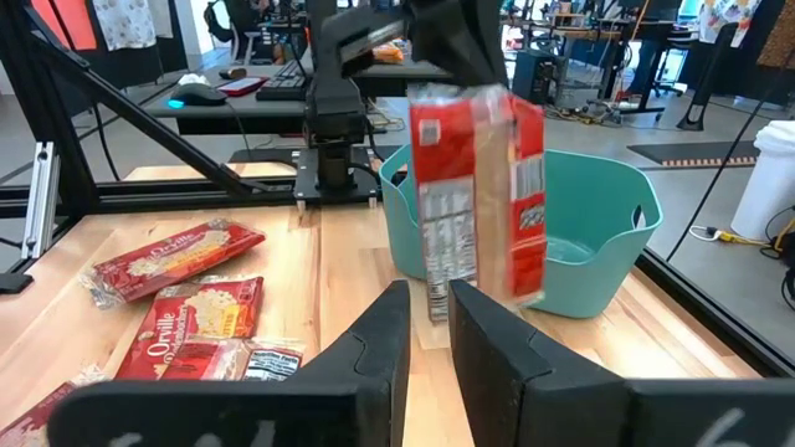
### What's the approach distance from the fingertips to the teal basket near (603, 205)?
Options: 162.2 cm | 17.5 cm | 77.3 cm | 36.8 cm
36.8 cm

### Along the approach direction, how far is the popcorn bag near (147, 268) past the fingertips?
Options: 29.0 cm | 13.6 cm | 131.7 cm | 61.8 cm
29.0 cm

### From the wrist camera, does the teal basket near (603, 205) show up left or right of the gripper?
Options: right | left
right

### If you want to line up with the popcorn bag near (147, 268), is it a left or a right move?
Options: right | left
left

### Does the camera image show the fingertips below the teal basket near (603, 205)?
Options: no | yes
yes

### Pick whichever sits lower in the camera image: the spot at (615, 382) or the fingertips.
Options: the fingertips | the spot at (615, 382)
the spot at (615, 382)

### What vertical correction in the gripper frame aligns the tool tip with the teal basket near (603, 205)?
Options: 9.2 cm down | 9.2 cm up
9.2 cm down

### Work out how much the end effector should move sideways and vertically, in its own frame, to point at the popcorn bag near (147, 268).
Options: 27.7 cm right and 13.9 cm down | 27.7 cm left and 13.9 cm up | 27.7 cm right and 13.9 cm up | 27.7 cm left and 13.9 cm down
27.7 cm left and 13.9 cm down

